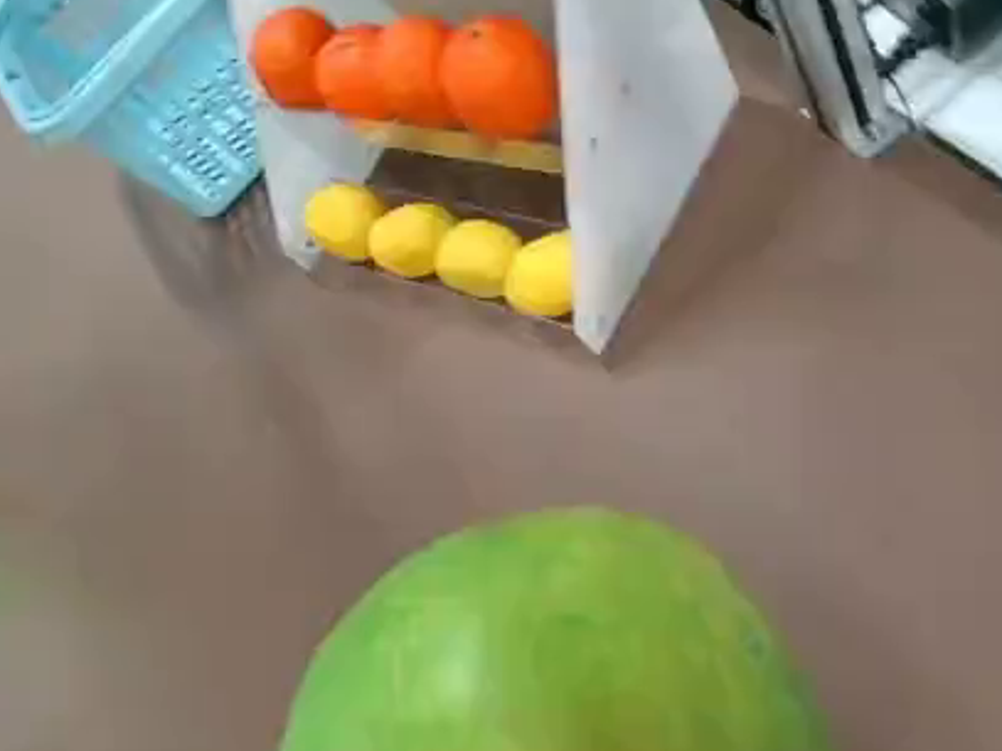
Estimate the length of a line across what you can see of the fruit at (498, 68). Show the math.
True span: about 7.3 cm
Opposite edges: (498, 16), (498, 136)
Span in the image = 136 - 16 = 120 px
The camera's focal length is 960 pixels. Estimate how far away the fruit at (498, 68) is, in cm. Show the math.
Distance = focal length * true span / span in the image = 960 * 7.3 / 120 = 58.4 cm
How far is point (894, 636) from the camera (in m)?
0.511
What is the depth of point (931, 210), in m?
0.609
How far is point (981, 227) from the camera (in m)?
0.588
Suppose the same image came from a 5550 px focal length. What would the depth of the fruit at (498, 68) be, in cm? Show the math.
Distance = focal length * true span / span in the image = 5550 * 7.3 / 120 = 337.6 cm
